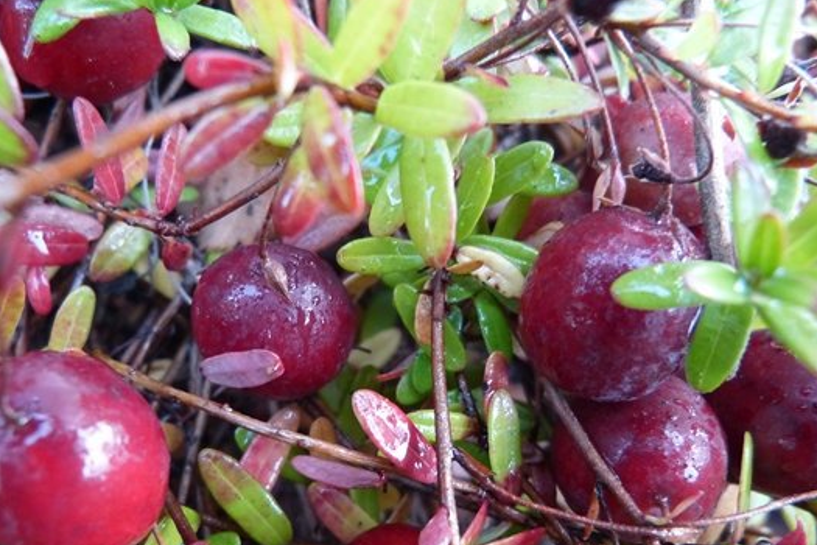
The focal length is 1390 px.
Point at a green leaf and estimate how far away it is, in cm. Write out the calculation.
Location: (532, 98)
Edges: (458, 84), (601, 103)
Size in the image = √((601 - 458)² + (103 - 84)²) = 144 px
Actual size ≈ 1.2 cm
Depth = focal length · actual size / size in the image = 1390 · 1.2 / 144 = 11.6 cm
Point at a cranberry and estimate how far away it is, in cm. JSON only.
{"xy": [58, 458], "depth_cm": 10.7}
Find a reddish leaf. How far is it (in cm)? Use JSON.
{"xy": [332, 153], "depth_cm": 10.4}
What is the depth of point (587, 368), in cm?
12.0
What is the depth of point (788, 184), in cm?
11.7
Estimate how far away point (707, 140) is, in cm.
12.5
